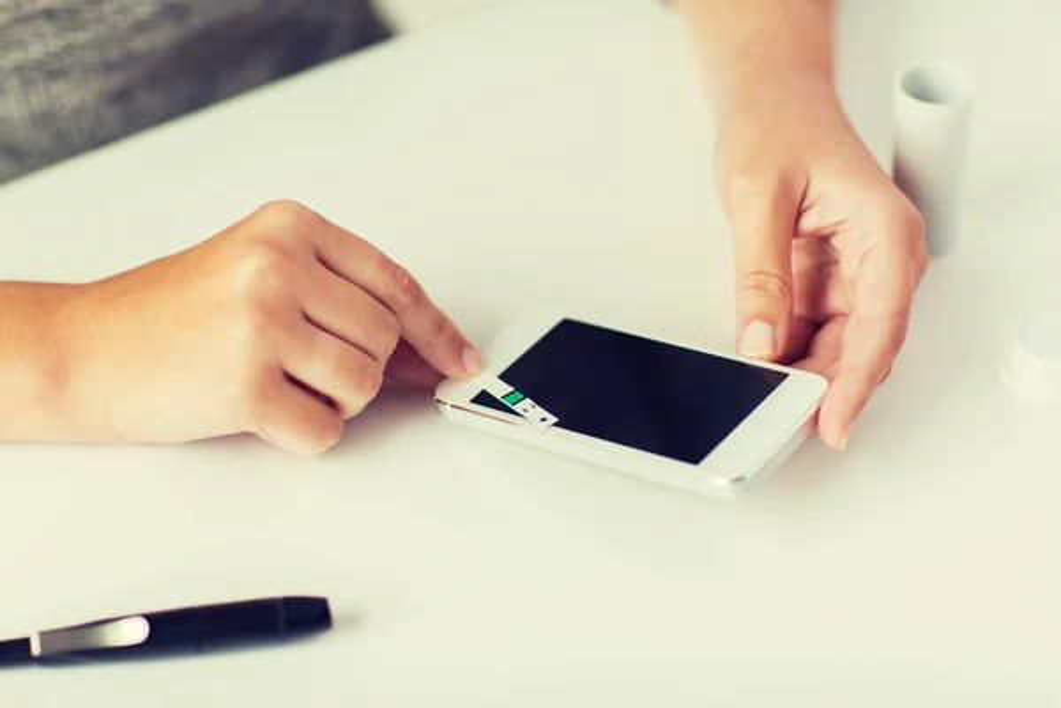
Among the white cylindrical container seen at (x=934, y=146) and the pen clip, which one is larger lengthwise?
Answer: the white cylindrical container
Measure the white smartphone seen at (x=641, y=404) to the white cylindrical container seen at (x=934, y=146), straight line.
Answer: 162 millimetres
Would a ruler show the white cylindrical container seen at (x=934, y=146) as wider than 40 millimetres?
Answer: no
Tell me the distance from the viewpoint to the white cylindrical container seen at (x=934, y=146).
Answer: 745 millimetres
